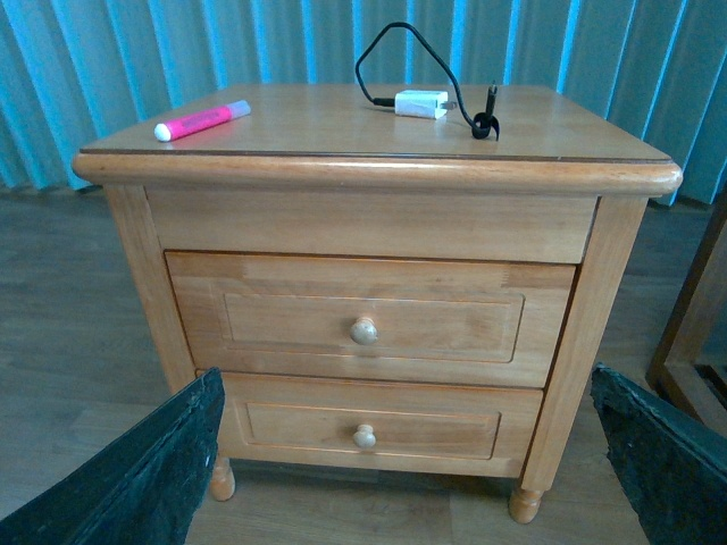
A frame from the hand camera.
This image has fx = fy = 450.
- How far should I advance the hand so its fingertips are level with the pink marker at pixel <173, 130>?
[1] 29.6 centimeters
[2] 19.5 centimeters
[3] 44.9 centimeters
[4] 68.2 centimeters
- [1] 29.6 centimeters
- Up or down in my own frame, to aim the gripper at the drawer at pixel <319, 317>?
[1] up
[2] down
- [2] down
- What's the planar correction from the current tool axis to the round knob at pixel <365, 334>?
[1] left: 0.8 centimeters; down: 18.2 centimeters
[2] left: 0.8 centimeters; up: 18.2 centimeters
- [1] left: 0.8 centimeters; down: 18.2 centimeters
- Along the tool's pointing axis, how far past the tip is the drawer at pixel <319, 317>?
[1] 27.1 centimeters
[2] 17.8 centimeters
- [1] 27.1 centimeters
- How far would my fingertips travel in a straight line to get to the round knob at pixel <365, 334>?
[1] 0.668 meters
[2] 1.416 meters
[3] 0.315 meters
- [3] 0.315 meters
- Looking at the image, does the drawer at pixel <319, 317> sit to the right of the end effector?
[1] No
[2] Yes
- [1] No
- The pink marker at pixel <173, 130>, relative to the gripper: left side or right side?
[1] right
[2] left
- [2] left
